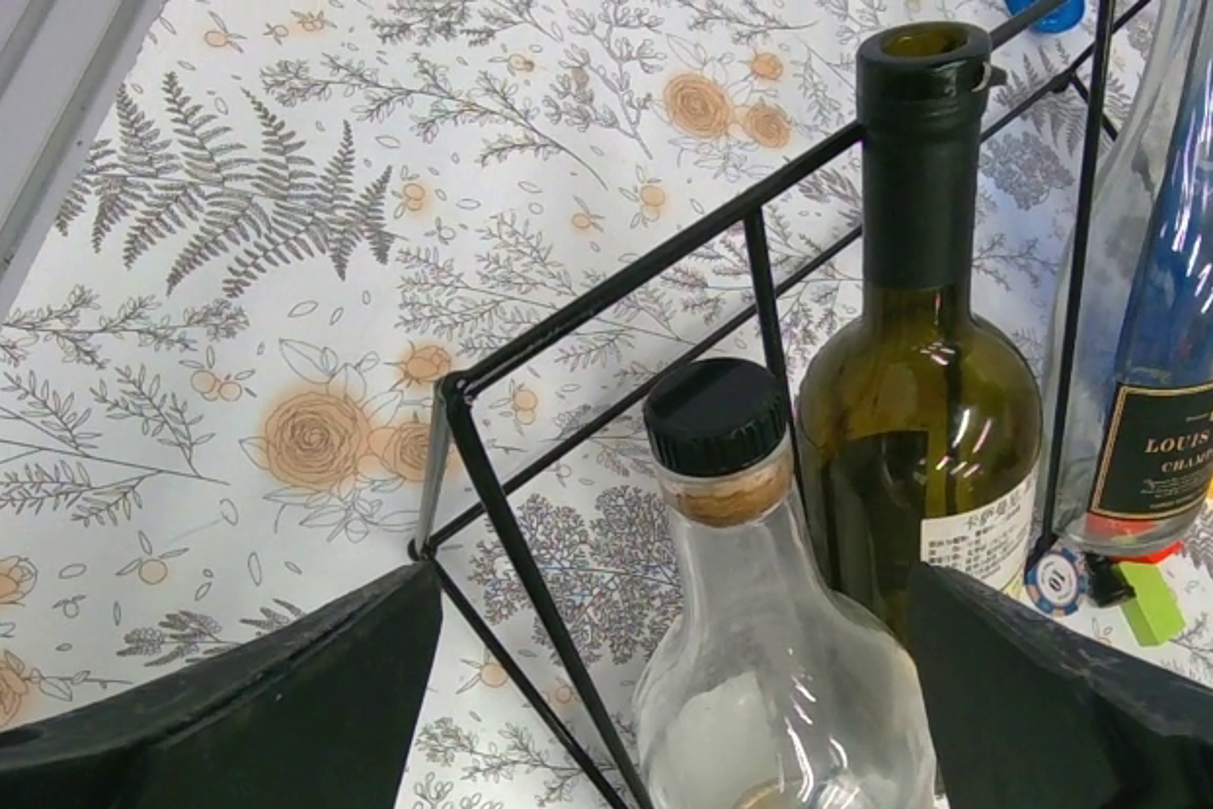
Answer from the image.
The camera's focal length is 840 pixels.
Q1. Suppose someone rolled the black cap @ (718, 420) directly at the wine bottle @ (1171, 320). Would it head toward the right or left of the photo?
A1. right

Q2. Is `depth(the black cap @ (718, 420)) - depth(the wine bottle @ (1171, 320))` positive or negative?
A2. negative

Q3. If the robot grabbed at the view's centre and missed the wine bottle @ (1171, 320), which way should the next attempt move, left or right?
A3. right

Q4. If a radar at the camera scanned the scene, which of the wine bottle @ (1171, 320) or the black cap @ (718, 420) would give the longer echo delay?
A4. the wine bottle

